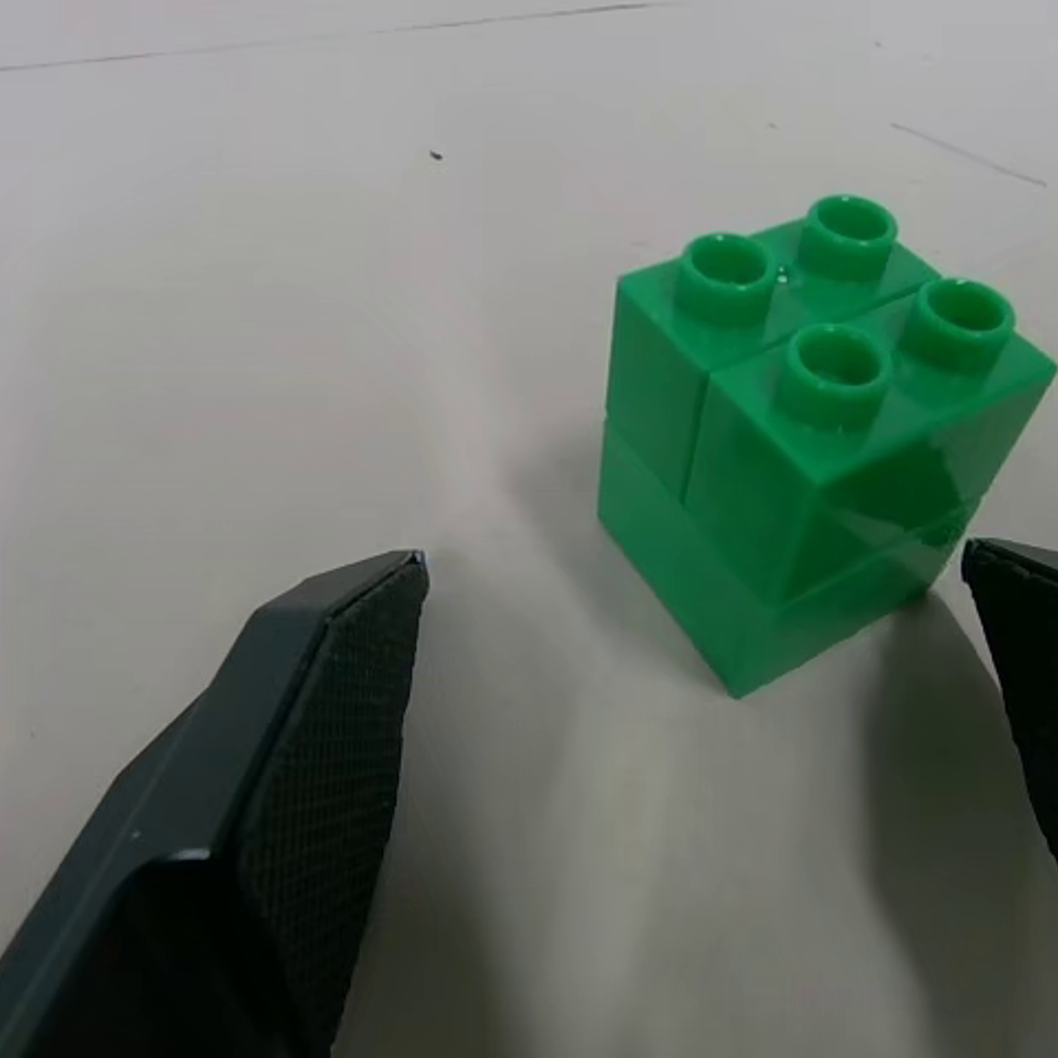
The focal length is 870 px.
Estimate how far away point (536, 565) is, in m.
0.111
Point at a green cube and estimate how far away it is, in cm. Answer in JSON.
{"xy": [823, 439], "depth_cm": 7.5}
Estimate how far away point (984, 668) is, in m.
0.105
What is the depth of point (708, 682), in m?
0.101
